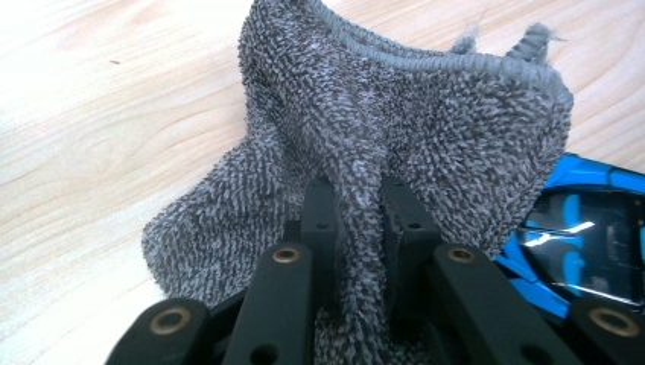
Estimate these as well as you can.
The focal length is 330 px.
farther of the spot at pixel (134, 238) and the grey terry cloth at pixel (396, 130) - the spot at pixel (134, 238)
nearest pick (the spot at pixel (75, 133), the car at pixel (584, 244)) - the car at pixel (584, 244)
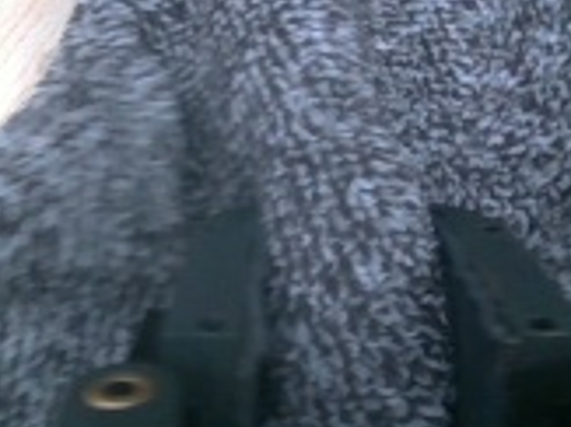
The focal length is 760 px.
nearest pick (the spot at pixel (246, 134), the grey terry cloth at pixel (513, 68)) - the spot at pixel (246, 134)
